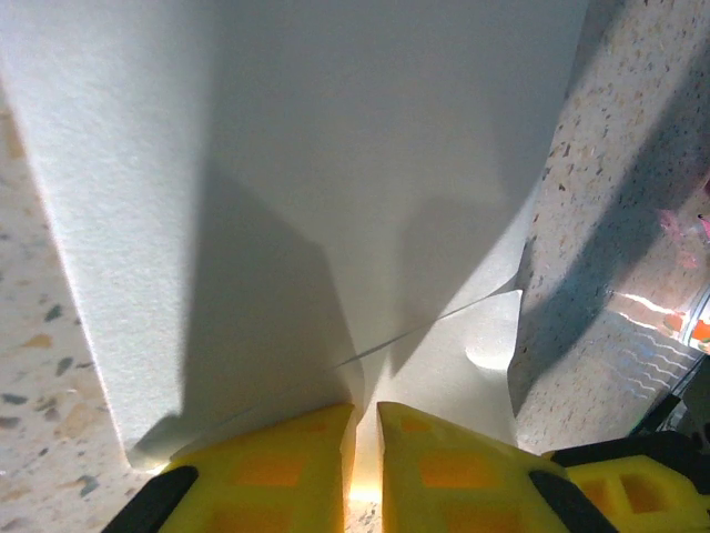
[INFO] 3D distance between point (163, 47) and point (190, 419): 0.051 m
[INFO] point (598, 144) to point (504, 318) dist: 0.055 m
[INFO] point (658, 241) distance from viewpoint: 0.191 m
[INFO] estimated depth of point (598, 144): 0.119 m
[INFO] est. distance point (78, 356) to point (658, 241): 0.220 m
